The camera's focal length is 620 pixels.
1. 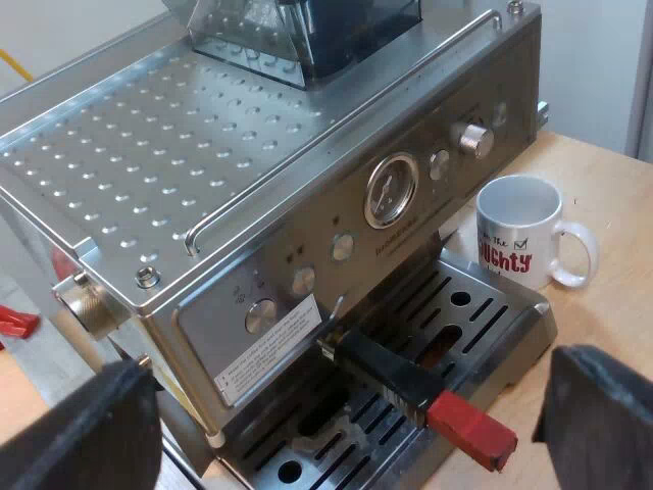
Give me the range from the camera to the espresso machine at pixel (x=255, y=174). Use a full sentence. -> The distance between the lens and the espresso machine at pixel (x=255, y=174) is 31.3cm.
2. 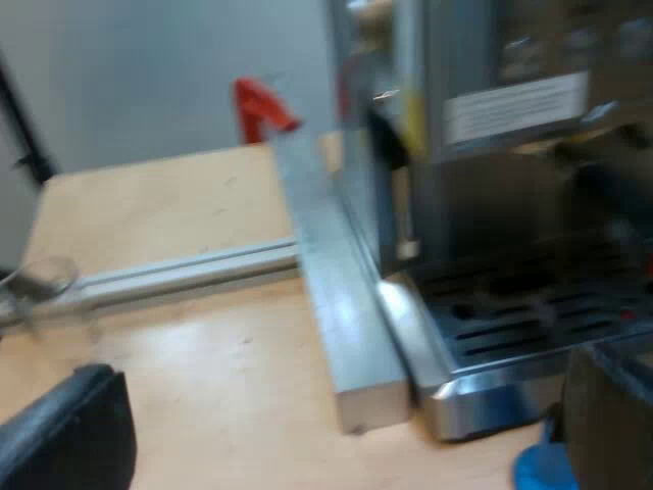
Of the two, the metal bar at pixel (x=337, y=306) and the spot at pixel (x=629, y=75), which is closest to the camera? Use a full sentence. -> Of the metal bar at pixel (x=337, y=306) and the spot at pixel (x=629, y=75), the lower depth value goes to the spot at pixel (x=629, y=75).
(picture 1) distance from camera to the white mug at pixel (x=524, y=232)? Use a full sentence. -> The white mug at pixel (x=524, y=232) is at a depth of 58.0cm.
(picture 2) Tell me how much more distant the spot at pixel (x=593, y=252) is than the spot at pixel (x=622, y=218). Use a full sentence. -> How much farther the spot at pixel (x=593, y=252) is than the spot at pixel (x=622, y=218) from the camera: 18.6cm.
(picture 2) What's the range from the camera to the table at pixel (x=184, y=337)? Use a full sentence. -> The scene depth at the table at pixel (x=184, y=337) is 55.1cm.
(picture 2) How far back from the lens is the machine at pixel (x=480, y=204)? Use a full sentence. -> From the look of it, the machine at pixel (x=480, y=204) is 48.8cm from the camera.
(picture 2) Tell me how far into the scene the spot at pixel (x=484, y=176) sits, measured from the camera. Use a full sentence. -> The distance between the lens and the spot at pixel (x=484, y=176) is 47.2cm.
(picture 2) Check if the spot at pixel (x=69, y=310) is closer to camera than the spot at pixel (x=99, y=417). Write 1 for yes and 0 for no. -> 0
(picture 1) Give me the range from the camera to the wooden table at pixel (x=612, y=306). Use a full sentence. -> The image puts the wooden table at pixel (x=612, y=306) at a depth of 60.9cm.
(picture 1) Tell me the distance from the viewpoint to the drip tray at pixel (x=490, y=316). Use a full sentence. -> The drip tray at pixel (x=490, y=316) appears at a camera distance of 55.5cm.
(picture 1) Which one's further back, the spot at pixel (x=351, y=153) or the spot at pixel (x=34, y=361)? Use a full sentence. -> Comparing how far the spot at pixel (x=351, y=153) and the spot at pixel (x=34, y=361) are from the camera, the farther is the spot at pixel (x=34, y=361).
